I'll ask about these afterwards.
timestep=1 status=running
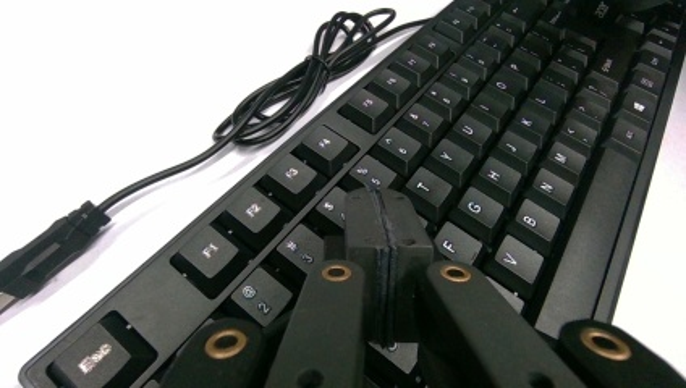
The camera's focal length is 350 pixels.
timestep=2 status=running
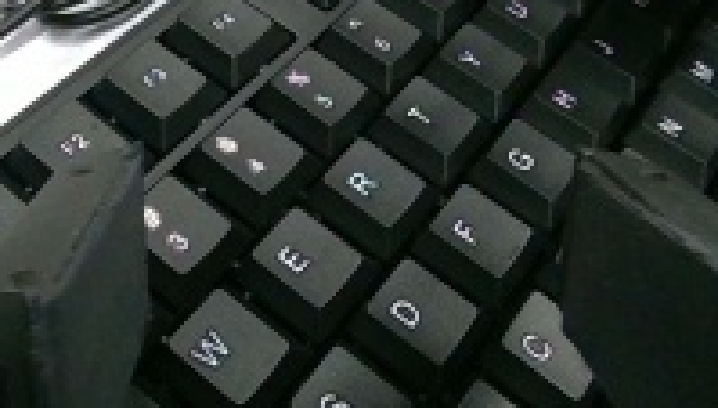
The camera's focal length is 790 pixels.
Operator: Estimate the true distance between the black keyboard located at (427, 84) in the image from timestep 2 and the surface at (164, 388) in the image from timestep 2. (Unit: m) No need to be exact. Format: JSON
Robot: {"estimate_m": 0.07}
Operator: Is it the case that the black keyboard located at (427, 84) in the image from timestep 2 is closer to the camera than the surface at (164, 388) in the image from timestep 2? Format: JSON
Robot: {"estimate": false}
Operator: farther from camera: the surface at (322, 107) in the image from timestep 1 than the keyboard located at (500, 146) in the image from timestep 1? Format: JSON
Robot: {"estimate": true}
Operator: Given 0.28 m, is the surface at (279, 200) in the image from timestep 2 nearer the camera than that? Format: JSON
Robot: {"estimate": true}
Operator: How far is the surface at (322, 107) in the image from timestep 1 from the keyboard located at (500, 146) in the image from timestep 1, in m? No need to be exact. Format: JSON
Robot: {"estimate_m": 0.09}
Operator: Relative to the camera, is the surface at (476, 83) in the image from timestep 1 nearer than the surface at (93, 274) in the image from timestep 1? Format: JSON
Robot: {"estimate": false}
